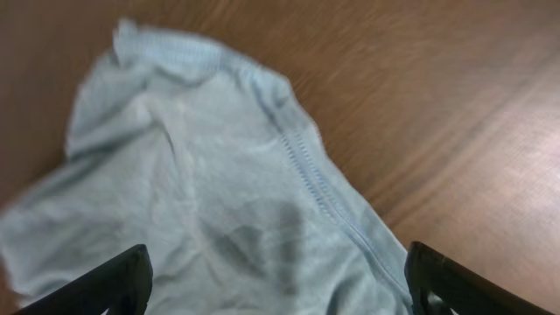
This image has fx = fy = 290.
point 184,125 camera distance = 18.6 cm.
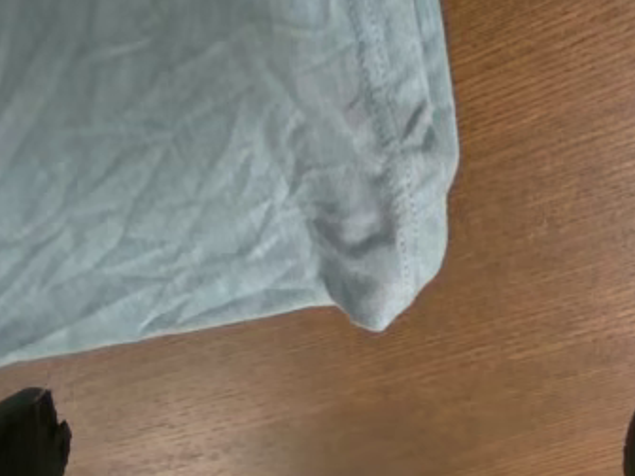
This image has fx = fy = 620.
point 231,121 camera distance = 22.7 cm.
